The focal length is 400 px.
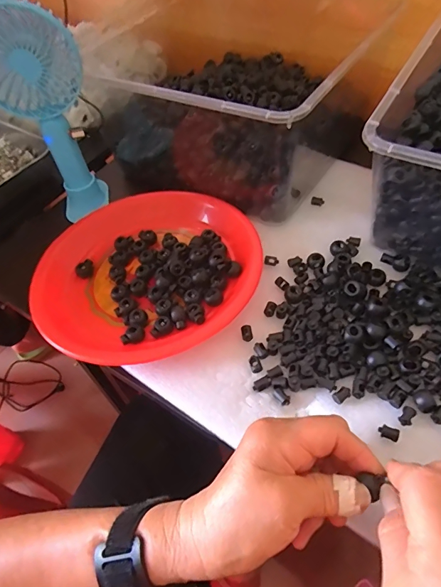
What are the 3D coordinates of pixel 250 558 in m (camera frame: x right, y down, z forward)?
(0.017, 0.149, 0.225)

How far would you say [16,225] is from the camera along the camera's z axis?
1.740ft

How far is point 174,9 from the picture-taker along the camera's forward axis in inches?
23.82

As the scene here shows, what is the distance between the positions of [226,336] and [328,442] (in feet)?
0.465

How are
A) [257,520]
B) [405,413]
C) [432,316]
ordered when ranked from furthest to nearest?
[432,316] > [405,413] > [257,520]

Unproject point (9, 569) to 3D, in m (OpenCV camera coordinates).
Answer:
(-0.141, 0.185, 0.267)

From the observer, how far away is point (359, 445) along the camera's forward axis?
0.828 ft

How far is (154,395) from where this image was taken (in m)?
0.345

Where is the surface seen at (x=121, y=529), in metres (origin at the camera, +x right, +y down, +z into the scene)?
(-0.063, 0.152, 0.256)

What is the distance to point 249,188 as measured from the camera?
436 millimetres

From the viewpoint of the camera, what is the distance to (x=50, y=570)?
0.854 ft

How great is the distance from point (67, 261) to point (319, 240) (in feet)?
0.901

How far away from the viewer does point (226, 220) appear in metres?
0.435

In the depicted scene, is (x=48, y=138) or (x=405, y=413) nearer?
(x=405, y=413)

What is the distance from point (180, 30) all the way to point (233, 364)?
21.60 inches

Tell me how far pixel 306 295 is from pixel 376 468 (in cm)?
16.8

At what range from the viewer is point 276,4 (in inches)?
21.27

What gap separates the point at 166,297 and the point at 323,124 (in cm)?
24.9

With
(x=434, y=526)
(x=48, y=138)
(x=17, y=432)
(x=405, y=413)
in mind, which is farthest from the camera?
(x=17, y=432)

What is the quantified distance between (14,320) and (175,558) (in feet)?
2.786

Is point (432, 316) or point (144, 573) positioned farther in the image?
point (432, 316)

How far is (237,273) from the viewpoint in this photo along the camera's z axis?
1.289ft

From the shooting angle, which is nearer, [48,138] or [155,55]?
[48,138]
